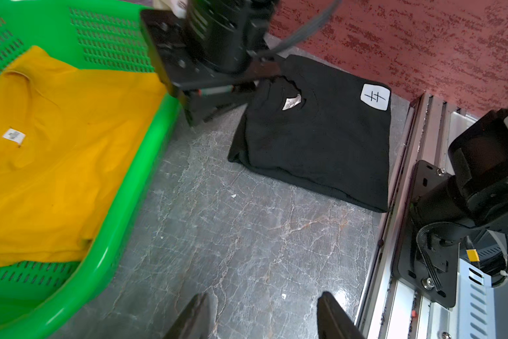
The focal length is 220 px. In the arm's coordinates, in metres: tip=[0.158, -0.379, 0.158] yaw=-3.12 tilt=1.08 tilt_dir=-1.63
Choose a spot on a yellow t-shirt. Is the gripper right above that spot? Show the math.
Yellow t-shirt: at (36, 173)
Where the gripper would land: (240, 323)
Offset right in the picture ≈ -0.238 m
Offset up in the picture ≈ 0.132 m
Picture right, in the arm's axes = (cos(yaw), sin(yaw)) = (cos(-3.12), sin(-3.12)) = (-1.000, -0.022)
Picture up, in the arm's axes = (-sin(yaw), cos(yaw)) = (0.022, -1.000)
Move = offset right × picture right + offset up × picture up = -0.238 × (-1.000, -0.022) + 0.132 × (0.022, -1.000) = (0.241, -0.127) m
Target = tip + move = (0.158, -0.379) + (0.241, -0.127) = (0.399, -0.506) m
Distance to move = √(0.241² + (-0.127)²) = 0.272 m
Lined up (within 0.02 m)? 0.272 ≥ 0.02, so no
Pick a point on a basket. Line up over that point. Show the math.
Basket: at (151, 153)
Where the gripper would land: (240, 323)
Offset right in the picture ≈ -0.092 m
Offset up in the picture ≈ 0.115 m
Picture right, in the arm's axes = (cos(yaw), sin(yaw)) = (cos(-3.12), sin(-3.12)) = (-1.000, -0.022)
Picture up, in the arm's axes = (-sin(yaw), cos(yaw)) = (0.022, -1.000)
Move = offset right × picture right + offset up × picture up = -0.092 × (-1.000, -0.022) + 0.115 × (0.022, -1.000) = (0.095, -0.113) m
Target = tip + move = (0.158, -0.379) + (0.095, -0.113) = (0.253, -0.492) m
Distance to move = √(0.095² + (-0.113)²) = 0.148 m
Lined up already (within 0.02 m)? 0.148 ≥ 0.02, so no
